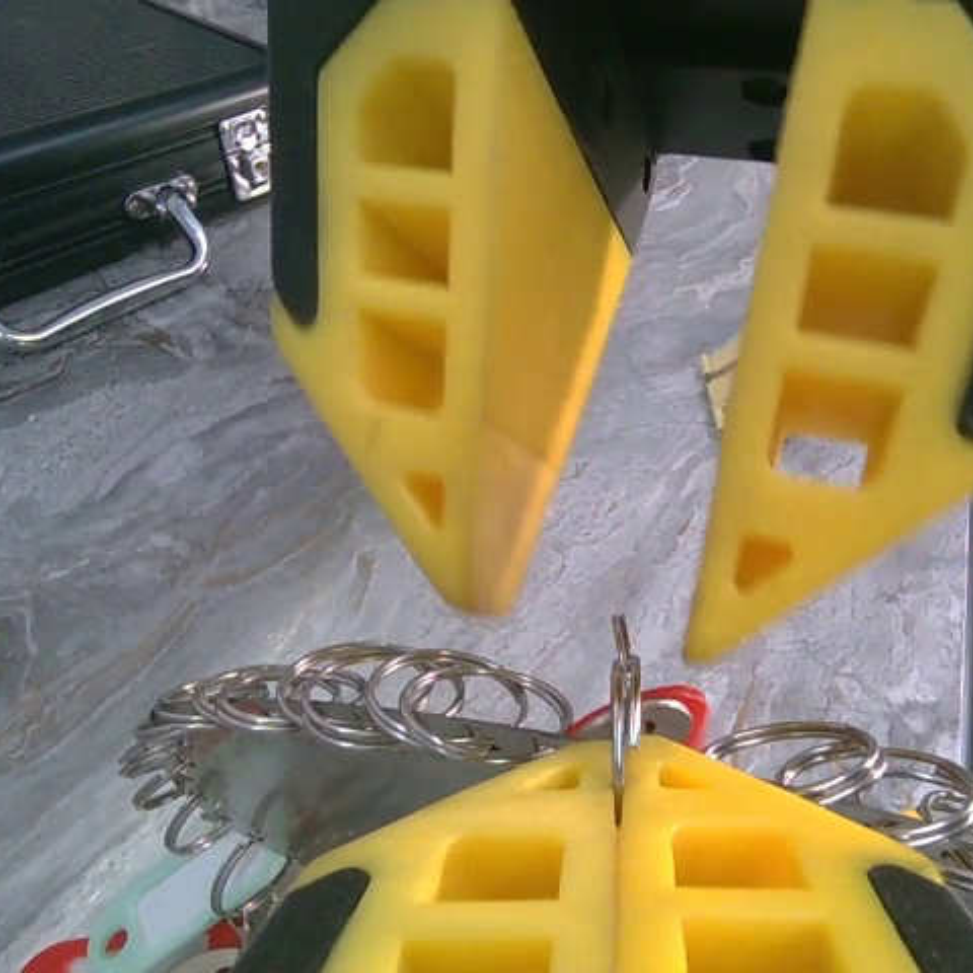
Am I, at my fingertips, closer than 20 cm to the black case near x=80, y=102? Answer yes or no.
no
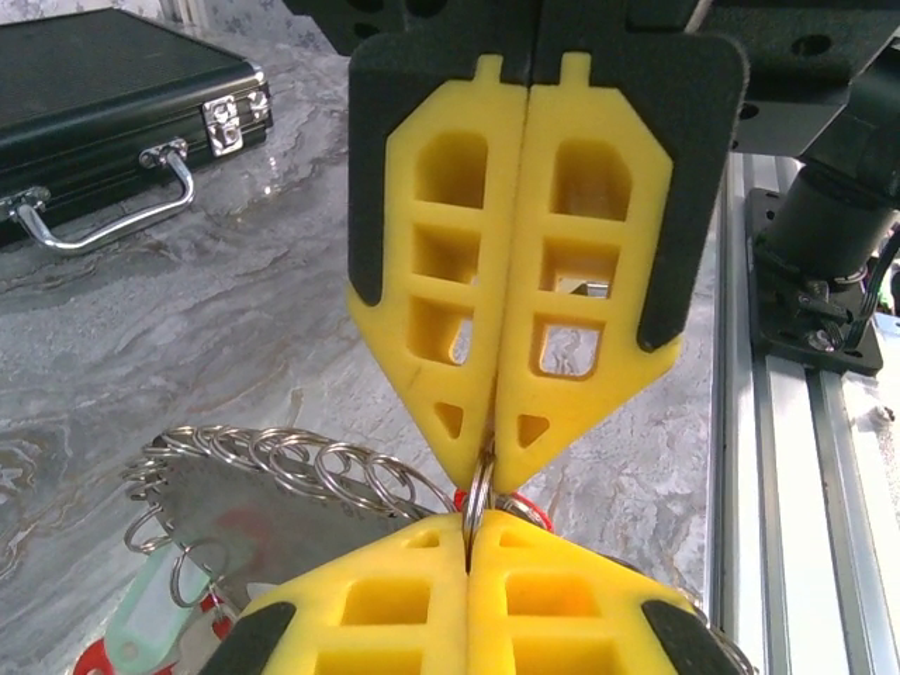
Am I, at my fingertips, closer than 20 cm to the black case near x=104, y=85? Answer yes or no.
no
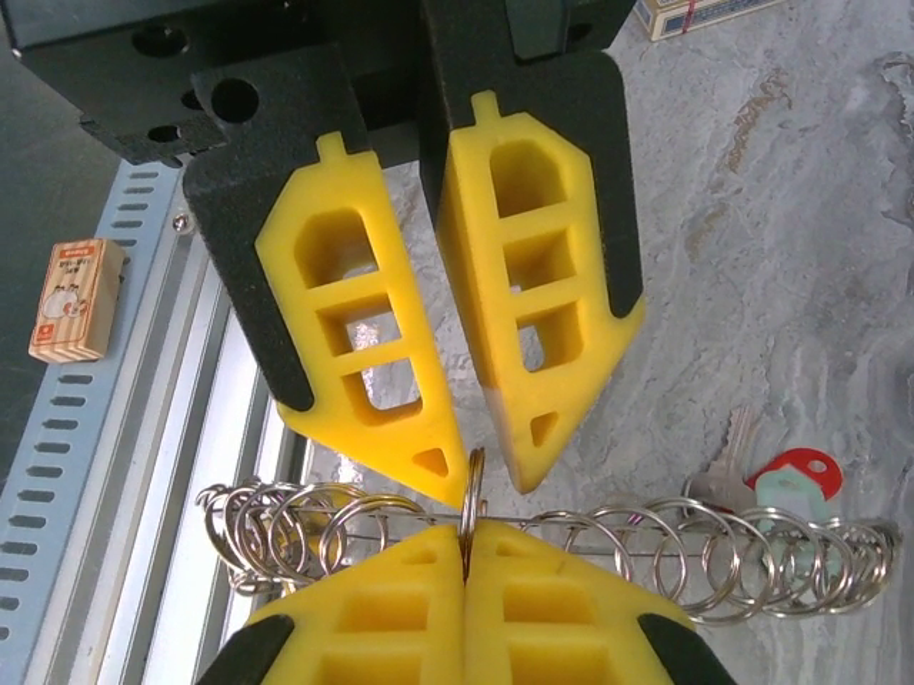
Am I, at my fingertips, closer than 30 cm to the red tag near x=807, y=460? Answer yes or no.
yes
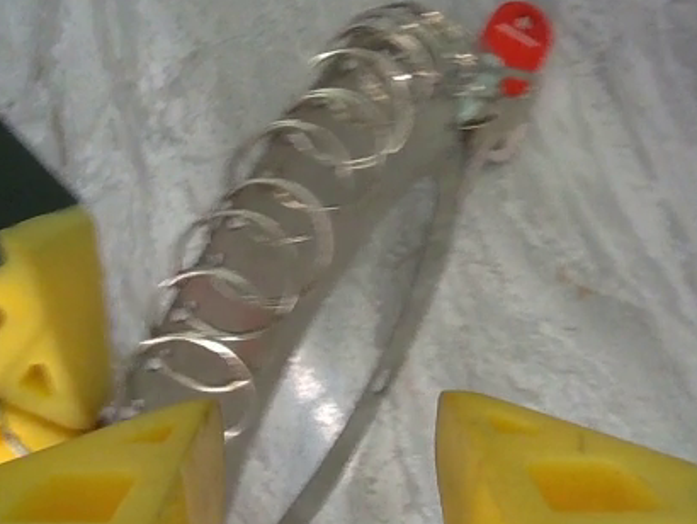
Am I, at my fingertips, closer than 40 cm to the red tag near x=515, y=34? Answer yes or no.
yes
